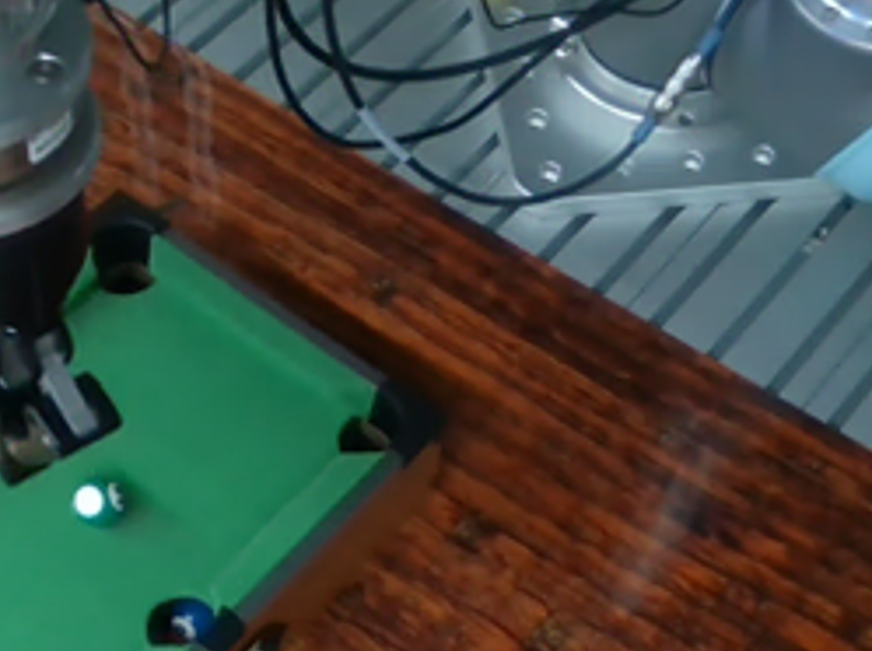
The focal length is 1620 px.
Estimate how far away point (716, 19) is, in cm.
90.8
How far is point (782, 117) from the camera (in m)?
0.906
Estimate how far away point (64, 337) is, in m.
0.549
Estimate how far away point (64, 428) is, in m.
0.553
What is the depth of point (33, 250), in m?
0.514
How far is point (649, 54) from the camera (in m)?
0.971
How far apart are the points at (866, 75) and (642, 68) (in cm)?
17.1
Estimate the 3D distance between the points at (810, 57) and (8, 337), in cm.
51.9
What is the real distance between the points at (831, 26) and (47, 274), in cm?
50.1
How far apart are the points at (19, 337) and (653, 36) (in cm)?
56.1
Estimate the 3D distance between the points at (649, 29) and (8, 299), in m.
0.567
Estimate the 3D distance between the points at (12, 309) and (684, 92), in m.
0.600
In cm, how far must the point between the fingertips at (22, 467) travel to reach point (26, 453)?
6.7
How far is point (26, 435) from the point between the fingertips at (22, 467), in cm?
8.0
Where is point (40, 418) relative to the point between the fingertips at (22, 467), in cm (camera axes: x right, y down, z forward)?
2.4, -1.1, -9.2
